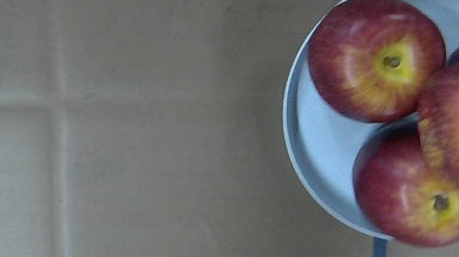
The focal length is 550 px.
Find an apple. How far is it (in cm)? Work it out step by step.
Pixel: (374, 50)
Edge pixels: (337, 111), (407, 4)
Span in pixels = sqrt((407 - 337)^2 + (111 - 4)^2) = 128 px
Physical span: about 7.2 cm
Depth = focal length * physical span / span in pixels = 550 * 7.2 / 128 = 30.9 cm
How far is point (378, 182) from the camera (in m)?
0.340
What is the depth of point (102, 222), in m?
0.403
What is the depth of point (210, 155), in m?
0.394
